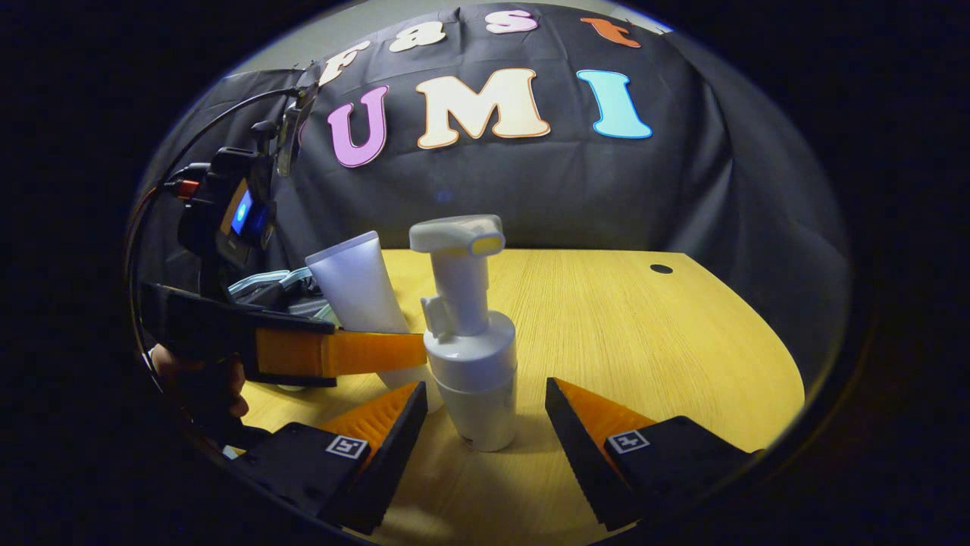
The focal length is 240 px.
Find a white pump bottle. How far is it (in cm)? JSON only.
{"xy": [470, 336], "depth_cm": 11.2}
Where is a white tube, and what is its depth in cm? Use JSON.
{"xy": [348, 268], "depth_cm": 14.9}
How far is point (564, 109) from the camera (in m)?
0.482
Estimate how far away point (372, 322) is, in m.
0.163
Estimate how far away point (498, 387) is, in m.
0.118
